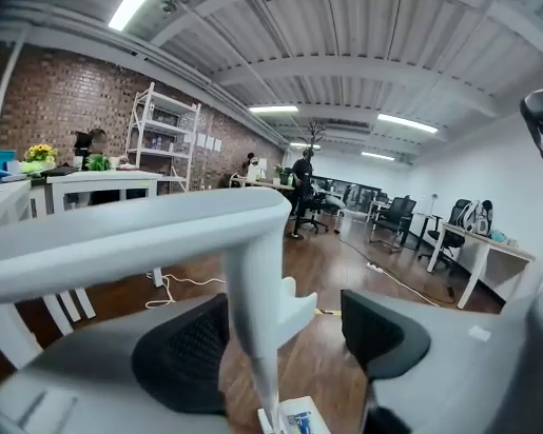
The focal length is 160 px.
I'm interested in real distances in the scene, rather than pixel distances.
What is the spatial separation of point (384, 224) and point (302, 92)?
3.430 metres

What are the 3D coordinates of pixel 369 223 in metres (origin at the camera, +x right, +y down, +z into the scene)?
(3.174, 0.224, 4.612)

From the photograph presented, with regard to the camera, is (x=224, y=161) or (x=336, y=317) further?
(x=224, y=161)

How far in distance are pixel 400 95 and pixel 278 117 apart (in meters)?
3.513

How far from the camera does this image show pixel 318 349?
0.728 meters

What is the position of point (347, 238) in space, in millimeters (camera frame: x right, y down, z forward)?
(1429, 412, 2790)

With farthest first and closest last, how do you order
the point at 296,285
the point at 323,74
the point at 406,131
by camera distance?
the point at 406,131 → the point at 323,74 → the point at 296,285

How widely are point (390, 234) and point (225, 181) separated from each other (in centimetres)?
487.9

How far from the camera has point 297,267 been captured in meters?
1.592

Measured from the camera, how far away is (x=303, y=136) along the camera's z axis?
5291 mm

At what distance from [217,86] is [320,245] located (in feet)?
12.025

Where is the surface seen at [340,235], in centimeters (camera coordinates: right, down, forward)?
(133.2, 36.3, 291.8)

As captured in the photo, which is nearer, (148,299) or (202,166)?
(148,299)

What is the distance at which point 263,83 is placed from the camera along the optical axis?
2.474 m

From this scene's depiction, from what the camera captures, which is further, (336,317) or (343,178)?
(343,178)

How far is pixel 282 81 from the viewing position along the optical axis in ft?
9.337

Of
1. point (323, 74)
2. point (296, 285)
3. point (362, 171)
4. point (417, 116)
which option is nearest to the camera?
point (296, 285)

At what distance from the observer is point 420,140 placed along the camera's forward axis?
3423 millimetres

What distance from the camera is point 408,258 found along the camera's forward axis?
6.988ft

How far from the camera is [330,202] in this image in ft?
9.137

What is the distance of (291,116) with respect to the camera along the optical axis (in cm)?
417.7

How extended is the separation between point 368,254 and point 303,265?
1260 mm

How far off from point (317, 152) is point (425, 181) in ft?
12.258
